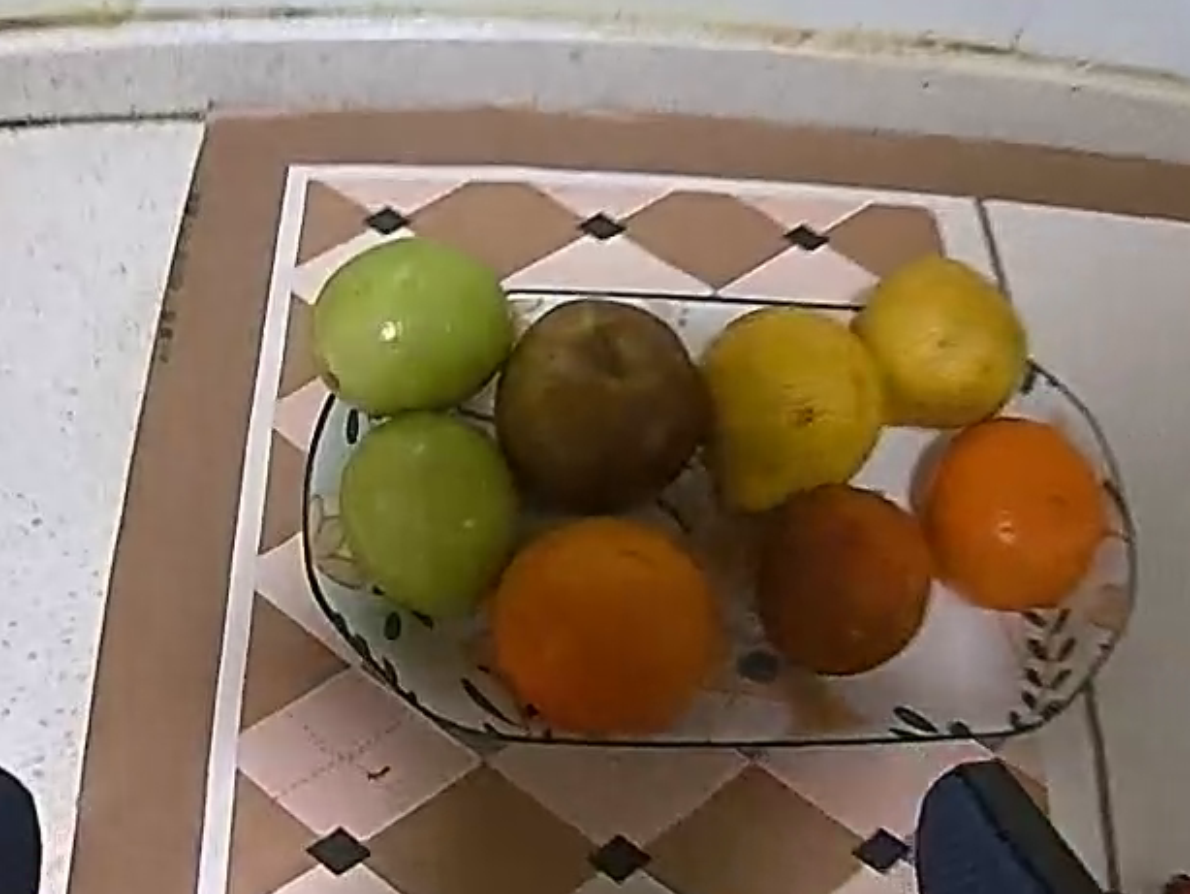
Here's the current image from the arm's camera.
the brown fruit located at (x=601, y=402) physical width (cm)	6.3
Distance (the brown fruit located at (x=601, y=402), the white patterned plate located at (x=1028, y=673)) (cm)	16.8
